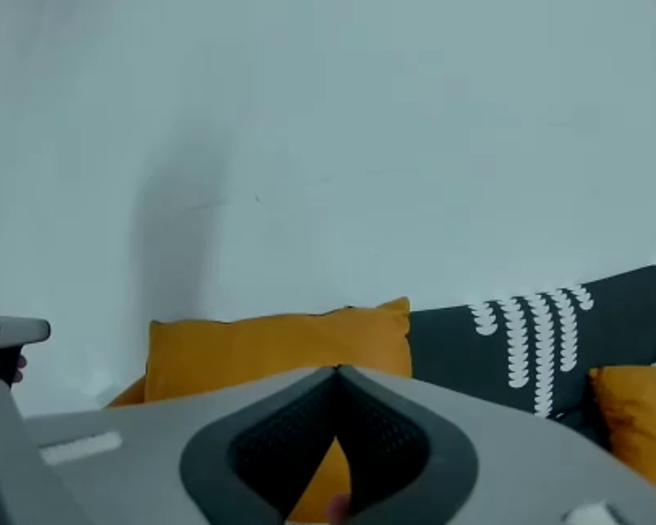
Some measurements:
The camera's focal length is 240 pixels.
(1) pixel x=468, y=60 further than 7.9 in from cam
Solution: yes
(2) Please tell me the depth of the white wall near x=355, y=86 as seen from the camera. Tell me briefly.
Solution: Maybe 16.2 in.
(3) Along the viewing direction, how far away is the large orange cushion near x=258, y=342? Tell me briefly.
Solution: Estimated at 15.2 in.
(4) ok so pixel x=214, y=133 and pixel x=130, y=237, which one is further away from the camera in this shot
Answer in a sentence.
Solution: That would be pixel x=130, y=237.
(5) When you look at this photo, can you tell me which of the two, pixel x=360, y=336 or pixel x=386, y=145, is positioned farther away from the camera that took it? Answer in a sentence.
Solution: Pixel x=386, y=145 is farther.
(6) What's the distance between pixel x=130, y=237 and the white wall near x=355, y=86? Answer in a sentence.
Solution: They're about 26.0 in apart.
